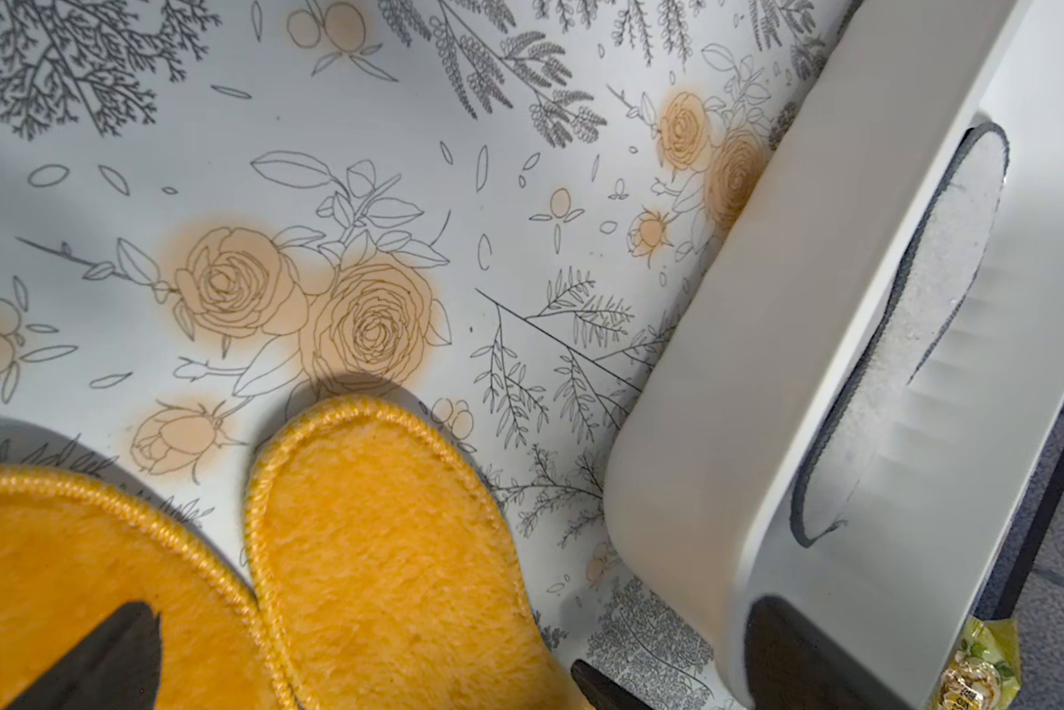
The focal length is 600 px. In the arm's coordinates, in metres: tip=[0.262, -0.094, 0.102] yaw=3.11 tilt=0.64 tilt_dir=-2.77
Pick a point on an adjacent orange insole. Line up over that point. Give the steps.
Adjacent orange insole: pixel (420, 665)
Where the gripper would land: (271, 425)
Offset right in the picture ≈ 0.044 m
Offset up in the picture ≈ -0.094 m
Picture right, in the arm's axes = (cos(yaw), sin(yaw)) = (cos(3.11), sin(3.11)) = (-1.000, 0.032)
Picture up, in the arm's axes = (-sin(yaw), cos(yaw)) = (-0.032, -1.000)
Move = offset right · picture right + offset up · picture up = 0.044 · (-1.000, 0.032) + (-0.094) · (-0.032, -1.000) = (-0.041, 0.095) m
Target = tip + move = (0.262, -0.094) + (-0.041, 0.095) = (0.221, 0.001) m
Length of the move = √((-0.041)² + 0.095²) = 0.103 m
Already lined up (within 0.02 m)? 0.103 ≥ 0.02, so no
